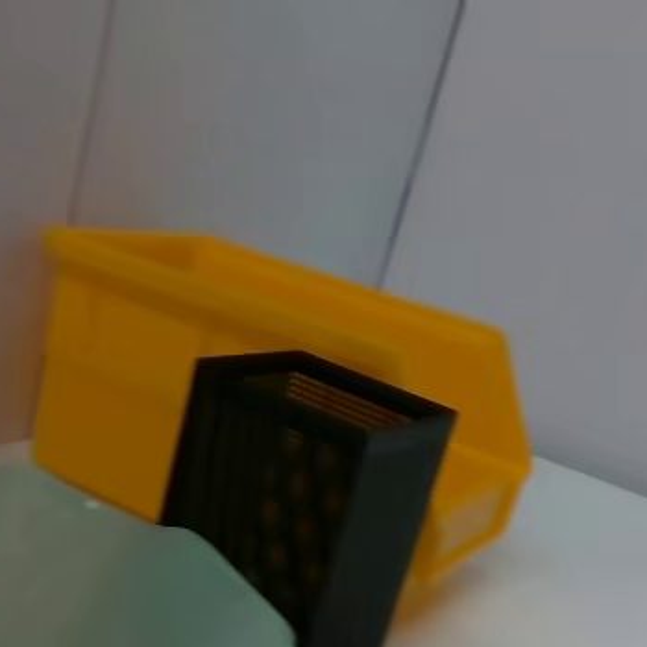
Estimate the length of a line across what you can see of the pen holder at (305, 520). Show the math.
Actual size: about 10.0 cm
Opposite edges: (168, 481), (412, 558)
Size in pixels = sqrt((412 - 168)^2 + (558 - 481)^2) = 256 px
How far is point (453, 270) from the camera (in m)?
0.890
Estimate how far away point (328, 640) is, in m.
0.396
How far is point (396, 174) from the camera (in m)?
0.868
